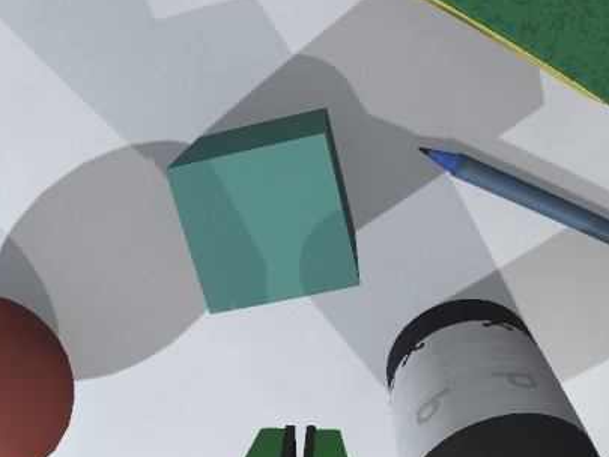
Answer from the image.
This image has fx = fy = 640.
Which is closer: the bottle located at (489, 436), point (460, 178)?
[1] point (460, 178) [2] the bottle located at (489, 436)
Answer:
[2] the bottle located at (489, 436)
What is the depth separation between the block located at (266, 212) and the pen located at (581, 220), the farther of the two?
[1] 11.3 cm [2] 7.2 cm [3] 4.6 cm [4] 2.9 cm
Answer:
[4] 2.9 cm
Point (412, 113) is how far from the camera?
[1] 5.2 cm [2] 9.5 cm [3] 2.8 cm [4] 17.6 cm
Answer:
[4] 17.6 cm
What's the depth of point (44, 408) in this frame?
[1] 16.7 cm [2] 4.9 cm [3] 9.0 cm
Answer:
[1] 16.7 cm
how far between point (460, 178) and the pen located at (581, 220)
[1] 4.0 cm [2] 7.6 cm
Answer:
[1] 4.0 cm
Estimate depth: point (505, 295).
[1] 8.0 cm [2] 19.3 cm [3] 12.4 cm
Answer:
[2] 19.3 cm
